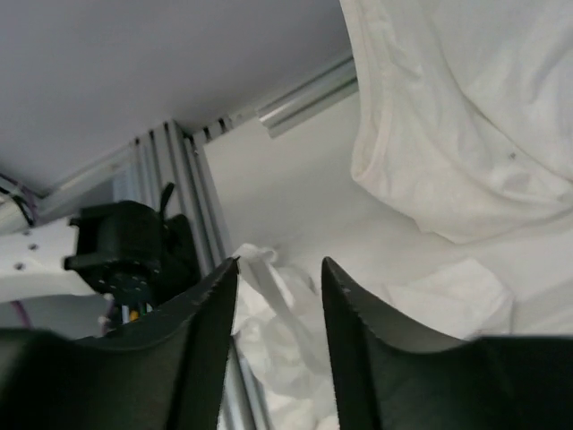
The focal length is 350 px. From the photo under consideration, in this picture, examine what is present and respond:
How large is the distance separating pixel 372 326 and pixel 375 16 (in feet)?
0.852

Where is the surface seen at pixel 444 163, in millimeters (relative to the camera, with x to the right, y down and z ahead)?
(142, -49, 315)

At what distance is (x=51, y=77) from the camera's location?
490mm

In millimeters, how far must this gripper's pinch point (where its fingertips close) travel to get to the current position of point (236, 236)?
304

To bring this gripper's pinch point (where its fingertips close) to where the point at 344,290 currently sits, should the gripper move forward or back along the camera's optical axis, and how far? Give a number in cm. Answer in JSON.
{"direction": "back", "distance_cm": 4.4}

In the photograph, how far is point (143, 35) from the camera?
19.17 inches

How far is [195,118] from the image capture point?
0.615 m

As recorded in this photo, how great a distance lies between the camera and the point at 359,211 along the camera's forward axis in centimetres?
40.2

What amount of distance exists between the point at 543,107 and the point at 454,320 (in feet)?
0.652

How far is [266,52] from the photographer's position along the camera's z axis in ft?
1.850

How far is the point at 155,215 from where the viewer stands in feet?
1.182

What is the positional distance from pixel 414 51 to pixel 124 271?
0.309m

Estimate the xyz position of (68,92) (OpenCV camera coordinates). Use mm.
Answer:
(-322, -185, 512)

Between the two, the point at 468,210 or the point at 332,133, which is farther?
the point at 332,133

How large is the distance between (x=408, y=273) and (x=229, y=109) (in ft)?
1.370

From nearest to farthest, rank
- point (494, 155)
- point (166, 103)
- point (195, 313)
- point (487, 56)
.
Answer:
point (195, 313) → point (487, 56) → point (494, 155) → point (166, 103)

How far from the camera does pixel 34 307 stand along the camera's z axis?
0.514 m

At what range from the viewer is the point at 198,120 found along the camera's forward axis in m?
0.619

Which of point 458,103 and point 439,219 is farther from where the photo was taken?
point 439,219

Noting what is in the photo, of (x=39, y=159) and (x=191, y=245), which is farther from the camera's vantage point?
(x=39, y=159)

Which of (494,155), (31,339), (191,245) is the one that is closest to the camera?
(31,339)

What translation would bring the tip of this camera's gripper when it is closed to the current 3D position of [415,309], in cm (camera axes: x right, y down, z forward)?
(12.7, 6.7, 18.4)

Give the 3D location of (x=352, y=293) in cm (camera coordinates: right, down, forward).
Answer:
(2.0, 2.2, 10.4)

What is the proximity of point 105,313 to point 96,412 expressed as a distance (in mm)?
501

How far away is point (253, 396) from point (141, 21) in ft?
1.741

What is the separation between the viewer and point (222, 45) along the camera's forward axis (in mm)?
533

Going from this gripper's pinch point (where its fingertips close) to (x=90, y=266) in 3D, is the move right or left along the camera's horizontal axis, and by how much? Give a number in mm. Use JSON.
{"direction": "left", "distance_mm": 168}
